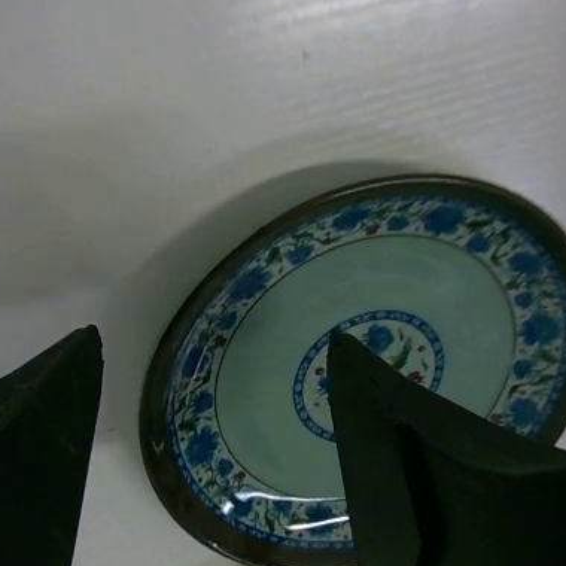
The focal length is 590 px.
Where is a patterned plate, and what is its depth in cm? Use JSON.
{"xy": [444, 271], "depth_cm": 18.0}
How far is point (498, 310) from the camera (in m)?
0.190
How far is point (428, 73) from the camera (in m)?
0.156
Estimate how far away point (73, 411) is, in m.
0.121
